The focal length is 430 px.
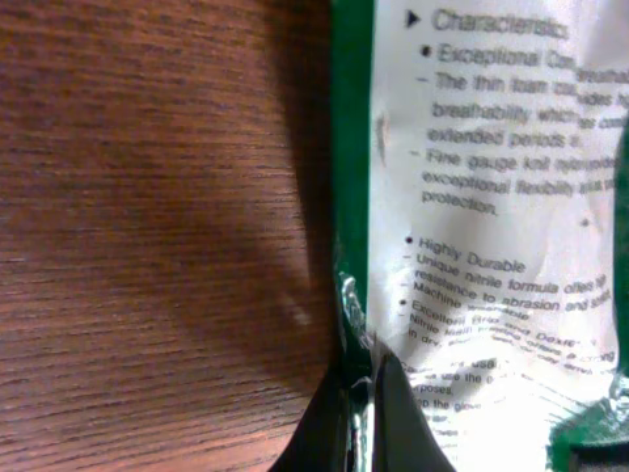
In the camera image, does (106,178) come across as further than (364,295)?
No

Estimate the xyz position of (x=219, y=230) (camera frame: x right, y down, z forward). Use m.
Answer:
(-0.017, -0.001, 0.079)

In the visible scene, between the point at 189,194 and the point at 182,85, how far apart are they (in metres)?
0.018

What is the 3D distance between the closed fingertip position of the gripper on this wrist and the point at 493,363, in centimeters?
3.7

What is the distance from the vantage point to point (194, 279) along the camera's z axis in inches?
3.16

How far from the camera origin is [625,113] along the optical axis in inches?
3.55

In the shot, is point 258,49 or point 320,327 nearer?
point 258,49

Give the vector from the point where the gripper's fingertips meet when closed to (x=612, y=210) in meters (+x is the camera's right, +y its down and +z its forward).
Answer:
(0.065, -0.040, 0.001)

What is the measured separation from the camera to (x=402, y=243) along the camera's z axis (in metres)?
0.089

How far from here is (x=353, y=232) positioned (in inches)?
3.42

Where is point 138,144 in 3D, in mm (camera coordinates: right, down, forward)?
(-28, -15, 70)

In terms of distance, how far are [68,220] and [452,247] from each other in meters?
0.071

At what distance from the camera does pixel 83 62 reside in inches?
2.55

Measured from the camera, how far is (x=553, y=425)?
0.113 meters

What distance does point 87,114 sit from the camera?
0.067 meters

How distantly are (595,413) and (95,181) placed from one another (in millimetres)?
136

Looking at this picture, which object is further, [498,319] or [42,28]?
[498,319]

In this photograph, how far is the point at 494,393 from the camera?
10.3cm

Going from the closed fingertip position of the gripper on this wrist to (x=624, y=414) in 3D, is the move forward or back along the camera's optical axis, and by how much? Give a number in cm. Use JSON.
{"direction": "forward", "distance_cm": 2.2}

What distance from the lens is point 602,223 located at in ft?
0.314

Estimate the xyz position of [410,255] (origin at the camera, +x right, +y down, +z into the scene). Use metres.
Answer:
(0.021, 0.004, 0.090)

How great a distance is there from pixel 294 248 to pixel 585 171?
6.7cm

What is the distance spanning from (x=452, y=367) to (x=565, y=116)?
61mm

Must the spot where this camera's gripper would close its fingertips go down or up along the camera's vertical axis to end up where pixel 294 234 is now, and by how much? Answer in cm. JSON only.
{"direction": "up", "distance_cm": 3.4}
